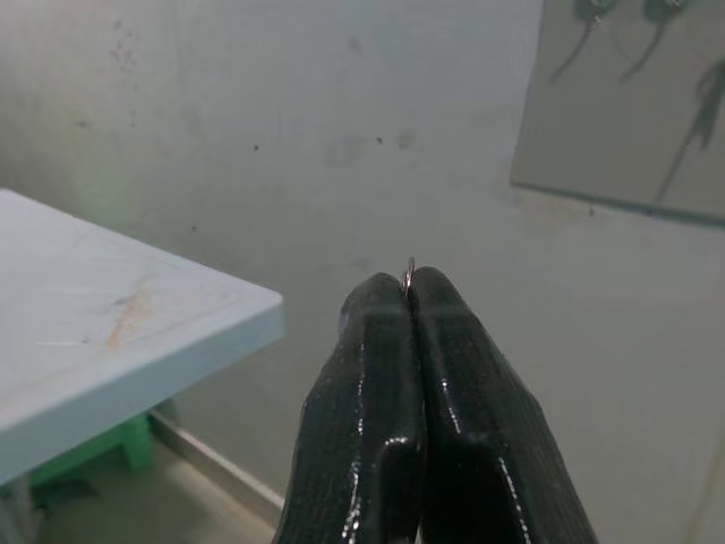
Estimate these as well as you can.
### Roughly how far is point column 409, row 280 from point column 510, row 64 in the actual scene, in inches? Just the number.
17.7

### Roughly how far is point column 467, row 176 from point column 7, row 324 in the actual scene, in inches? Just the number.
19.1

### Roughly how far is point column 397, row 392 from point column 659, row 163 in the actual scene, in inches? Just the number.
17.8

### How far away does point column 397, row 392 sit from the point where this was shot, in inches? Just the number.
2.4

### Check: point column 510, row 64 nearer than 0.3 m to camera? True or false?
false

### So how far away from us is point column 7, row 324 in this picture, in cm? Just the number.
41.1

